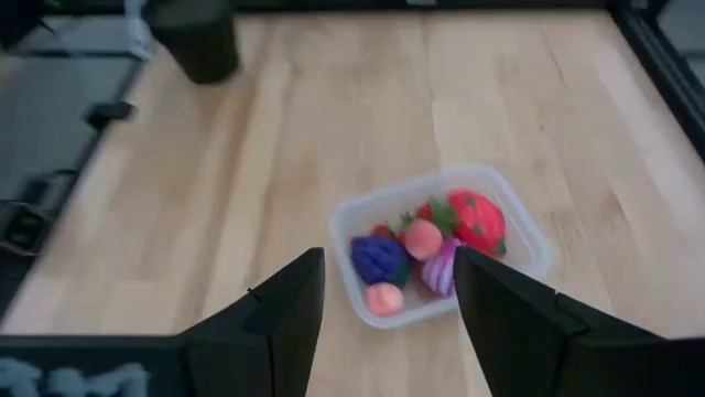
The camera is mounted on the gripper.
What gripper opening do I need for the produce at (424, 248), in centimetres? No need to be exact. A grasp on the produce at (424, 248) requires a jaw opening of about 3 cm.
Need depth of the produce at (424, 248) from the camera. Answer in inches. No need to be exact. The produce at (424, 248) is at a depth of 12 in.
